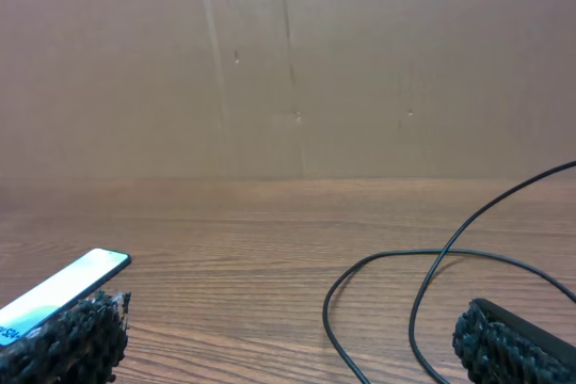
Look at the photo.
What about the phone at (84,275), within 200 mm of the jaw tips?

No.

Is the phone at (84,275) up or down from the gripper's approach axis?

Down.

